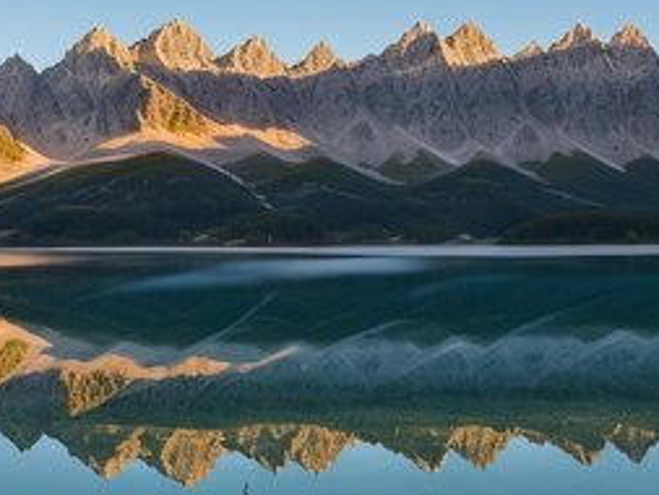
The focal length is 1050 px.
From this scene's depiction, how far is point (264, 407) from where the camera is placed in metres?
70.9

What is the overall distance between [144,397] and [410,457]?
2721 centimetres

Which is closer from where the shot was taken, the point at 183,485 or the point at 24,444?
the point at 183,485

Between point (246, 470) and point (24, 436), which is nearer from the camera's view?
point (246, 470)

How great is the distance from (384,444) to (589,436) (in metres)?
11.8

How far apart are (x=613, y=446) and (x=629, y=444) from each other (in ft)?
3.67

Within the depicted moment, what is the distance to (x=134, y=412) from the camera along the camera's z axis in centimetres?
7047

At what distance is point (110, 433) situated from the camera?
63.6 metres

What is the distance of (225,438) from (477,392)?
879 inches

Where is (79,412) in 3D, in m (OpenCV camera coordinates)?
(-16.43, 10.97, 71.51)

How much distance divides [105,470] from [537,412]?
27.6m

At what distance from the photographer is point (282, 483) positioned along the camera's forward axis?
1984 inches

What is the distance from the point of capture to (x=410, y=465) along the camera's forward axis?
5384 centimetres

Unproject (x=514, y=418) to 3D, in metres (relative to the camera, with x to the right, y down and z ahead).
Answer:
(11.60, 10.69, 65.41)

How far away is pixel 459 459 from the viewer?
179 ft

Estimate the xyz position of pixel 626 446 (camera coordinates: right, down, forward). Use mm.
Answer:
(16139, 10852, 56429)

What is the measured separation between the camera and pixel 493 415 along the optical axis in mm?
66313

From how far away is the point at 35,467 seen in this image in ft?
184

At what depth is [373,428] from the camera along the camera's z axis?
62876 millimetres

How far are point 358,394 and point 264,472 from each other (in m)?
23.7
